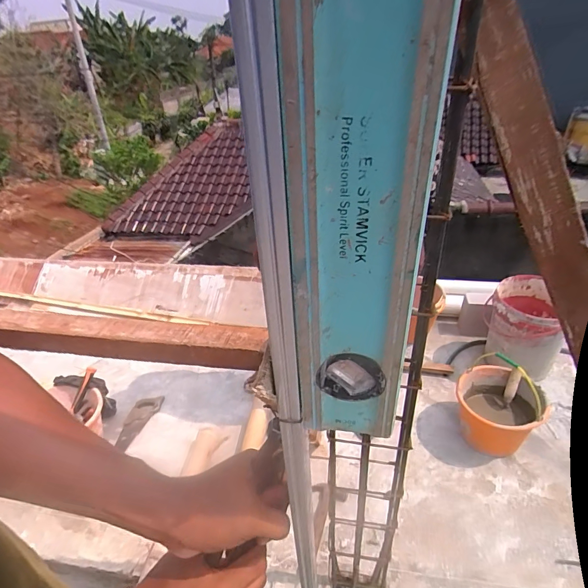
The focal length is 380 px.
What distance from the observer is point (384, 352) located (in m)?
0.208

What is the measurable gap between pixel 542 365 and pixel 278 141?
1.845 meters

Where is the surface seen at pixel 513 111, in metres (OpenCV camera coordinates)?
(0.204, -0.169, 0.350)

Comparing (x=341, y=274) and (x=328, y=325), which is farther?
(x=328, y=325)

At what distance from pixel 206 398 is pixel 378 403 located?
1.653m

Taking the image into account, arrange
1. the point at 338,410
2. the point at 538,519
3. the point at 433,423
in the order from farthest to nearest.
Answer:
1. the point at 433,423
2. the point at 538,519
3. the point at 338,410

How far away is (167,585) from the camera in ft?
1.151

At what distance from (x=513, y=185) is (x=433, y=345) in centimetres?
173.7

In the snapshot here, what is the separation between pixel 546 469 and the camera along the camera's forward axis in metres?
1.340

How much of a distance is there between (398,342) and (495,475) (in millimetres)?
1442

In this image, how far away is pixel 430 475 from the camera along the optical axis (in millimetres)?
1354

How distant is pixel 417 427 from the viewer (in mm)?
1541

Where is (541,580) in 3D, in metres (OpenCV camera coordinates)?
(0.693, 0.804, 1.055)

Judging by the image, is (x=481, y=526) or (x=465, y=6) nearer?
(x=465, y=6)

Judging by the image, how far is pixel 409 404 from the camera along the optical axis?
2.200 ft

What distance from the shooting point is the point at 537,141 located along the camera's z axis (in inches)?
14.17

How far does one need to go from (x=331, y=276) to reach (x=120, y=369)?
6.481ft

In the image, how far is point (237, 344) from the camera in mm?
327

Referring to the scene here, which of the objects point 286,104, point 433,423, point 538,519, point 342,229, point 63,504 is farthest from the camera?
point 433,423

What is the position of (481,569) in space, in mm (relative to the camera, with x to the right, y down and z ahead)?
(544, 796, 1090)

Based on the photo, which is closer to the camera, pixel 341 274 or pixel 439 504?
pixel 341 274

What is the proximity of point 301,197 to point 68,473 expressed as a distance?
30.1 cm

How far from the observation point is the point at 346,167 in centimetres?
15.6
